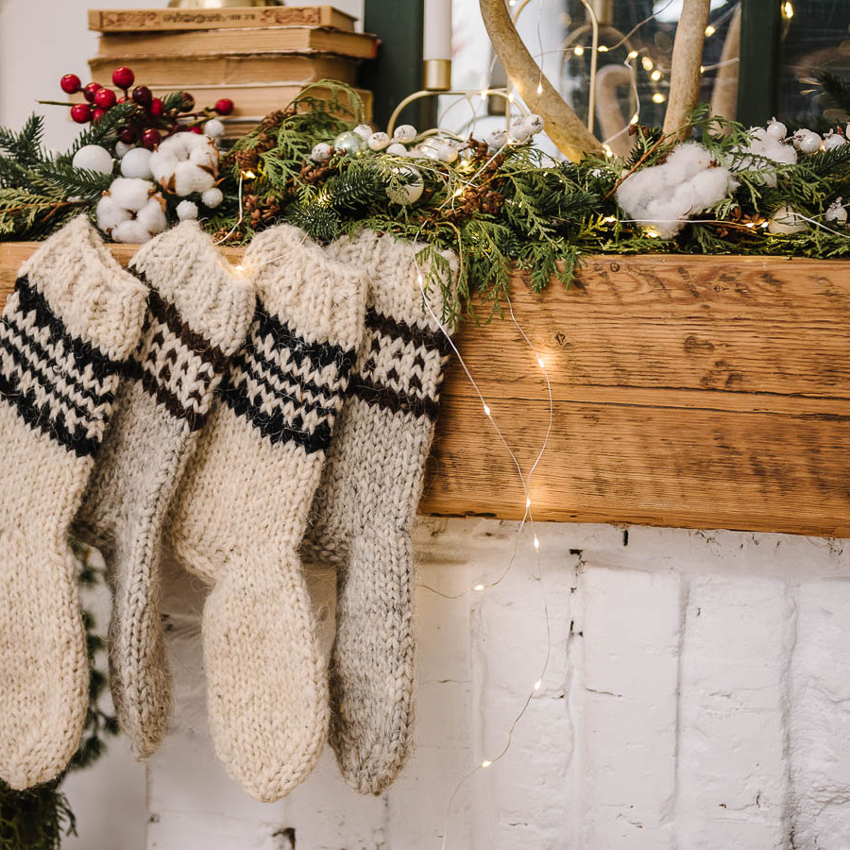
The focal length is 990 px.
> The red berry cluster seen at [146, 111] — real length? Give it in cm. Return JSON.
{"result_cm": 13.1}
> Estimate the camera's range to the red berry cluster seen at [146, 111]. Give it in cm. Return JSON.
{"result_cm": 75.8}
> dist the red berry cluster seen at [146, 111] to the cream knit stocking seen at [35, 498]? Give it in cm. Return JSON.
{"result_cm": 30.6}
